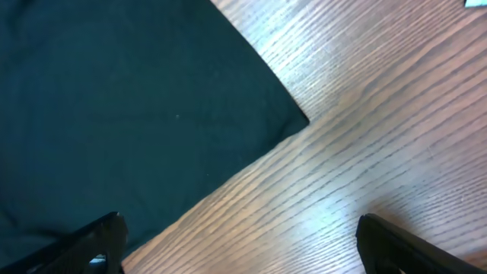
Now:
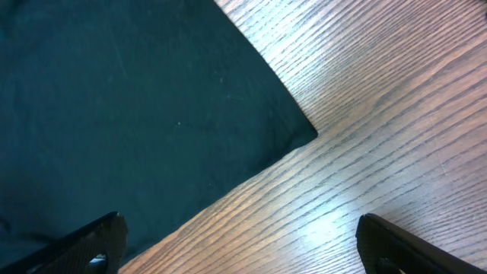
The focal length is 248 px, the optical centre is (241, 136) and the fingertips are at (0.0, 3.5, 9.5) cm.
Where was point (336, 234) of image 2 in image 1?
[331, 219]
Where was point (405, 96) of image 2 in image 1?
[391, 82]
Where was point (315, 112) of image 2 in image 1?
[306, 100]
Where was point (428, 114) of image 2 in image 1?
[414, 99]
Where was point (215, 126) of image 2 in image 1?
[212, 118]
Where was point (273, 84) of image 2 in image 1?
[266, 76]
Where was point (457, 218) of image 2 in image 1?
[446, 199]
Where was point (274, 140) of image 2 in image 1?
[268, 129]
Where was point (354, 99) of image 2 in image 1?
[343, 87]
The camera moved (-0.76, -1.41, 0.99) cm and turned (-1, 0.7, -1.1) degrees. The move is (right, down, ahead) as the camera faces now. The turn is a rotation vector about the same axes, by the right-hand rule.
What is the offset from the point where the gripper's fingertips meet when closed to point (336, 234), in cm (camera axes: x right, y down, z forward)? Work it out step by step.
Match in image 1: (331, 219)
Lens distortion: small
Corrected for the turn = (331, 219) rotated by (1, -0.7, 1.1) degrees = (326, 216)
Shift in y = 216 - 234 = -18 px
Pixels from centre = 216 - 136 = 80 px
Depth = (focal length × move down - pixels from centre × move ahead) / shift = (248 × (-1.41) - 80 × 0.99) / (-18) = (-349.68 - 79.2) / (-18) = -428.88 / (-18) = 23.8 cm
Right of the camera ≈ 9.3 cm
Down from the camera ≈ 9.5 cm
From the fingertips = (right, down, depth) - fingertips = (9.3, 9.5, 23.8) - (0.0, 3.5, 9.5) = (9.3, 6.0, 14.3) cm
Between the fingers? no
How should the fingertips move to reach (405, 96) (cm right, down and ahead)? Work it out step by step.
Match in image 1: (391, 82)
Lens distortion: small
Corrected for the turn = (391, 82) rotated by (1, -0.7, 1.1) degrees = (389, 81)
Shift in x = 389 - 405 = -16 px
Pixels from centre = 389 - 241 = 148 px
Depth = (focal length × move right - pixels from centre × move ahead) / shift = (248 × (-0.76) - 148 × 0.99) / (-16) = (-188.48 - 146.52) / (-16) = -335 / (-16) = 20.9 cm
Right of the camera ≈ 14.1 cm
Down from the camera ≈ -3.4 cm
From the fingertips = (right, down, depth) - fingertips = (14.1, -3.4, 20.9) - (0.0, 3.5, 9.5) = (14.1, -6.9, 11.4) cm
Between the fingers? no
